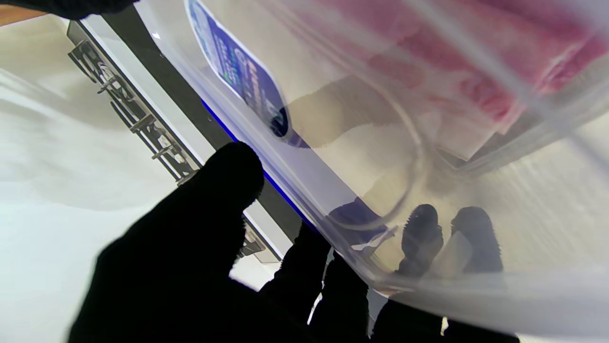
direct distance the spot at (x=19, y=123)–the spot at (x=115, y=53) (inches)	6
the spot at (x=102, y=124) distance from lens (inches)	15
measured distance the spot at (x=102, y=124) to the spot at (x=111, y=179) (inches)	4
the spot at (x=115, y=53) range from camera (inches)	16
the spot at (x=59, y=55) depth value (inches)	15
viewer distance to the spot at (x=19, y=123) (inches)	14
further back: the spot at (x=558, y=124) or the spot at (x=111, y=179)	spot at (x=111, y=179)
